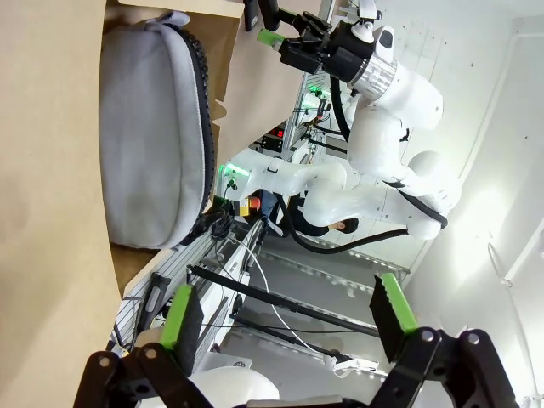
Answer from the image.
(1) Estimate depth: the grey pencil case @ x=154, y=127.
(1) 22 centimetres
(2) 10 centimetres
(3) 7 centimetres
(4) 15 centimetres
Solution: 1
(2) Depth estimate for the surface at x=450, y=42, please.
(1) 396 centimetres
(2) 267 centimetres
Solution: 2
(3) depth of the surface at x=487, y=259
(1) 141 centimetres
(2) 87 centimetres
(3) 227 centimetres
Solution: 3
(4) Determine whether the surface at x=270, y=39 or the surface at x=120, y=129 is closer to the camera.
(1) the surface at x=270, y=39
(2) the surface at x=120, y=129
Solution: 2
(5) Guess how far the surface at x=334, y=268 is from the lens.
(1) 422 centimetres
(2) 633 centimetres
Solution: 1
(6) Please estimate how far the surface at x=463, y=177 lies from the grey pencil case @ x=154, y=127.
(1) 1496 centimetres
(2) 772 centimetres
(3) 399 centimetres
Solution: 3
